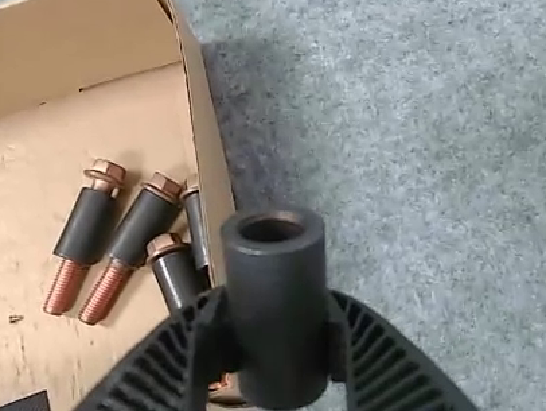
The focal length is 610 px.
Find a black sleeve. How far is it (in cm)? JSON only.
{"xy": [276, 301], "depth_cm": 11.6}
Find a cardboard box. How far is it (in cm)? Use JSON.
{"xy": [59, 31], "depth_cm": 28.9}
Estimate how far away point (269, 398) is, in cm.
12.8
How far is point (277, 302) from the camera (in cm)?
11.6
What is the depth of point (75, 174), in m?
0.314
